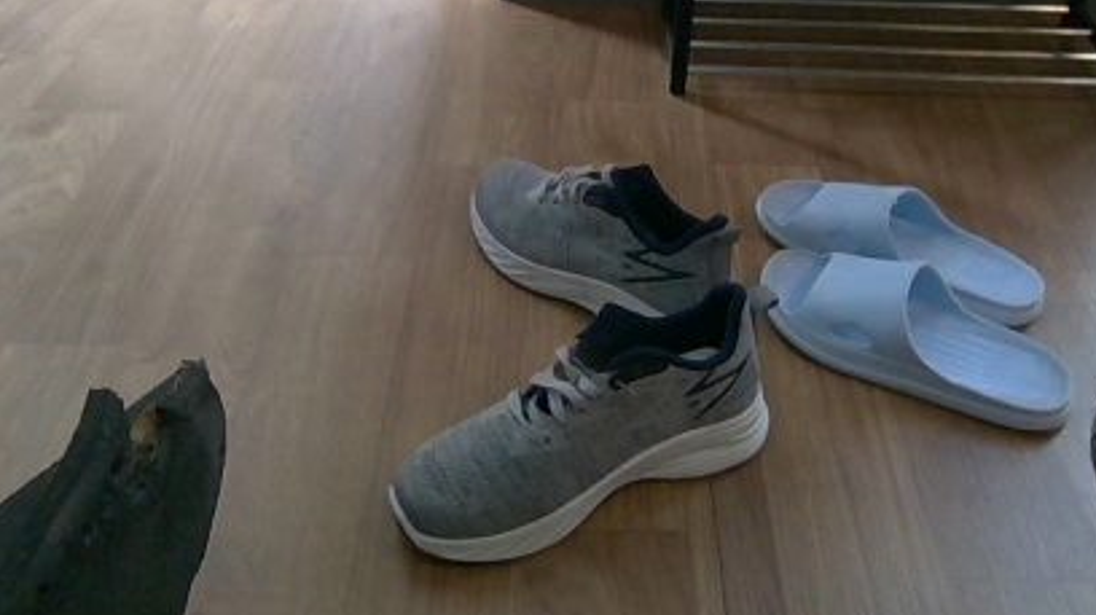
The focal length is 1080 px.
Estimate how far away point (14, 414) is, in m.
0.760
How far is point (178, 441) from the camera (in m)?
0.090
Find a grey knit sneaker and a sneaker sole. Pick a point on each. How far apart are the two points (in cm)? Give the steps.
Grey knit sneaker: pixel (651, 396), depth ≈ 65.2 cm
Sneaker sole: pixel (710, 449), depth ≈ 68.2 cm
Offset across the image ≈ 5.7 cm
Depth offset = 68.2 - 65.2 = 3.0 cm
Distance = sqrt(offset across the image^2 + depth offset^2) = sqrt(5.7^2 + 3.0^2) = 6.4 cm
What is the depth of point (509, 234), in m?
0.876
